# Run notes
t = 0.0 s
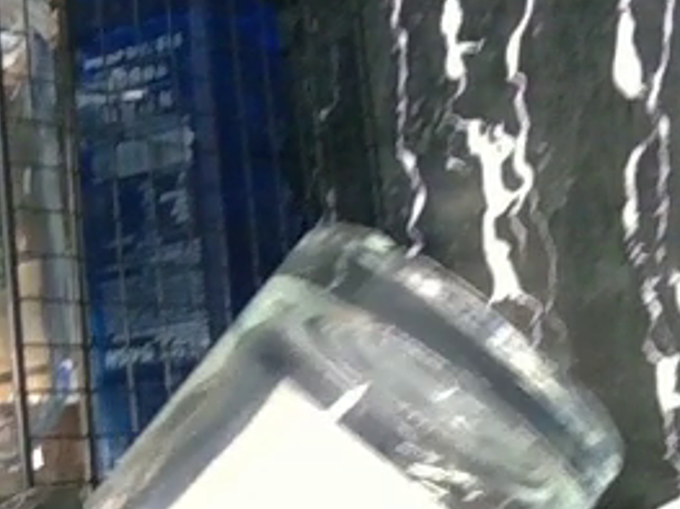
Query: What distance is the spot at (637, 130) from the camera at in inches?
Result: 13.6
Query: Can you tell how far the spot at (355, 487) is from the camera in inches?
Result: 10.1
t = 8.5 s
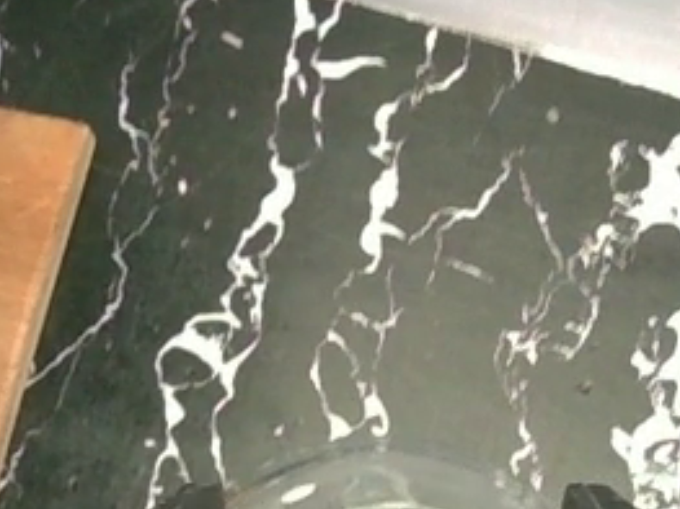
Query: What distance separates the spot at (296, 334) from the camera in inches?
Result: 13.9
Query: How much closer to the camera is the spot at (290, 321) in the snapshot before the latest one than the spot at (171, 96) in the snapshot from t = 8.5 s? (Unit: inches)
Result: 4.6
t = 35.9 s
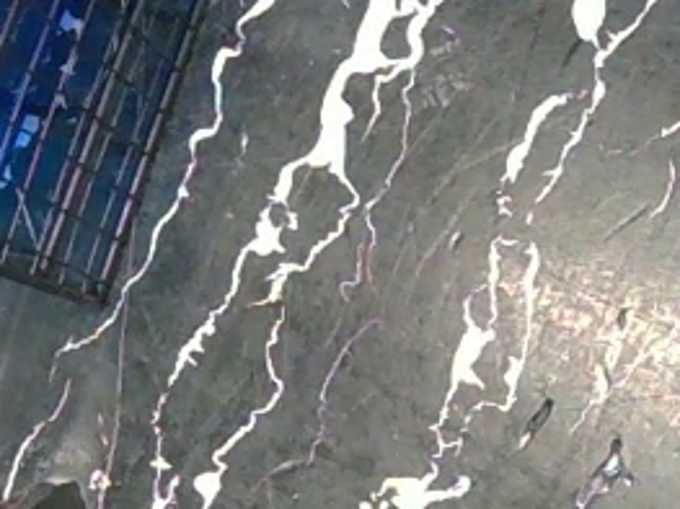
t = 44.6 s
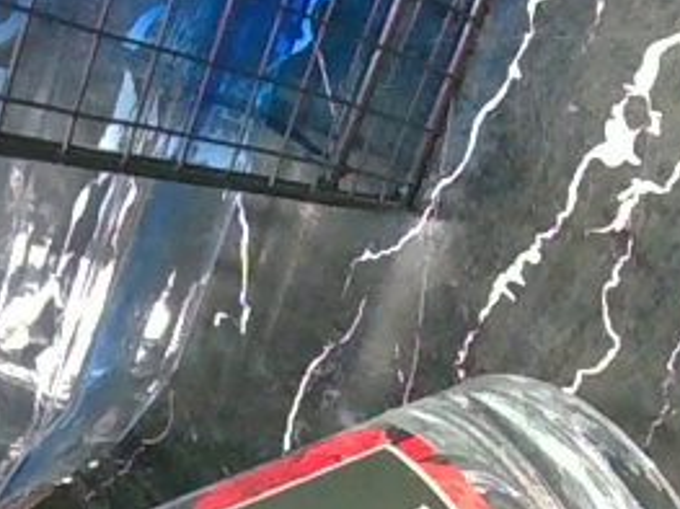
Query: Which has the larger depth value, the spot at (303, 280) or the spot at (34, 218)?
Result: spot at (303, 280)
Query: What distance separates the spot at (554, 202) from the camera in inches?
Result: 9.5
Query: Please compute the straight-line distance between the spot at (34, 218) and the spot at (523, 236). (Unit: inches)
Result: 4.0
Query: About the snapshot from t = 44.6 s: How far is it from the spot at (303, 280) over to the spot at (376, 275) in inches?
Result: 0.8
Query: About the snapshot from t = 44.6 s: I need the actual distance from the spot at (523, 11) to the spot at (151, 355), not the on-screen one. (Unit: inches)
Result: 4.4
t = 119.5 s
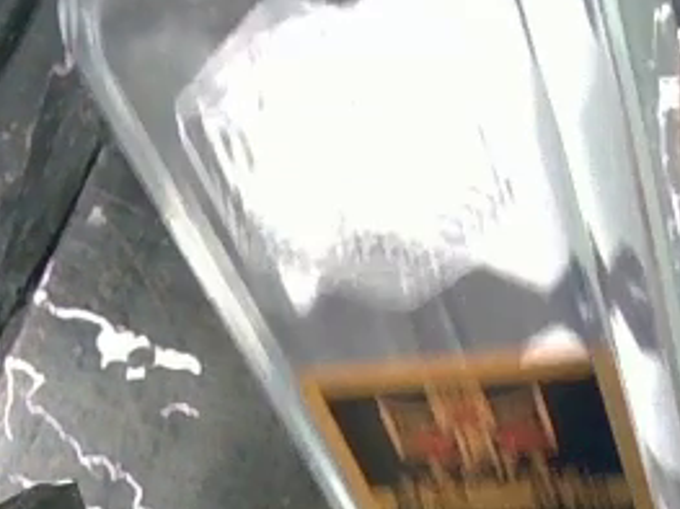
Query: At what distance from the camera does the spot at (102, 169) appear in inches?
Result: 11.7
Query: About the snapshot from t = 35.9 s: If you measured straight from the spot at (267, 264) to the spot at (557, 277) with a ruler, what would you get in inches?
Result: 3.1
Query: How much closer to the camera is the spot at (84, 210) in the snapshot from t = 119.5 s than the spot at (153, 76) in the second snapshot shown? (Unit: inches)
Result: 3.5
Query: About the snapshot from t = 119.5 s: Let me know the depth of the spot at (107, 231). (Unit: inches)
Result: 11.5
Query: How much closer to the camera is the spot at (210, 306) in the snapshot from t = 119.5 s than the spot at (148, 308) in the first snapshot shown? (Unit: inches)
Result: 3.5
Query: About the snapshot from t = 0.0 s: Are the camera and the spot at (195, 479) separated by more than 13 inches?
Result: no
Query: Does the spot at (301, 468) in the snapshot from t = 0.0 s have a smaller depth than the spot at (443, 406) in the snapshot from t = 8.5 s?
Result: yes
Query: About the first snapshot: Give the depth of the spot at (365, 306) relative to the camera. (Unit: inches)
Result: 10.2
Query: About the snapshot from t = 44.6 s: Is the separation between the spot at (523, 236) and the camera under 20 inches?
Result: yes
